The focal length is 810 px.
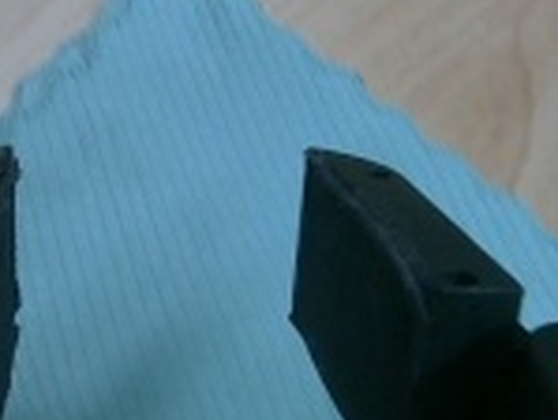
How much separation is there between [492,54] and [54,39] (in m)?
0.098

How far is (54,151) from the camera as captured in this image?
0.157 m

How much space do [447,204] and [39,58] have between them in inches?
3.47

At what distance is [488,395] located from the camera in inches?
3.19

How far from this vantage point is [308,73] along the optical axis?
0.179m

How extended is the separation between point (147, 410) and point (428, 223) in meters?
0.071

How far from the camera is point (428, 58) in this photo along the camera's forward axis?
0.191 m

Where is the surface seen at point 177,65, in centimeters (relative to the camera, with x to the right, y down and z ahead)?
(-2.2, -3.1, 17.4)

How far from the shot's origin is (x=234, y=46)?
178 mm

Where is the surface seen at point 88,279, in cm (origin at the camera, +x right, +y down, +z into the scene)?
(-3.5, 1.3, 14.7)

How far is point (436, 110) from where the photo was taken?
0.607 ft

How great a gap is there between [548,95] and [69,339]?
118mm

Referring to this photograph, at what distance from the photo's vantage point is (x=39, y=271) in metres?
0.145

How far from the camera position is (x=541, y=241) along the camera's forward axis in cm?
17.3

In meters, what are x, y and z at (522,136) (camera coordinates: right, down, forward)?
(0.049, -0.016, 0.187)

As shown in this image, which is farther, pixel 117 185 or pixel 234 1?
pixel 234 1

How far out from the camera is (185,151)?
16.5 centimetres

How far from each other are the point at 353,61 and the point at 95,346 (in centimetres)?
8.6
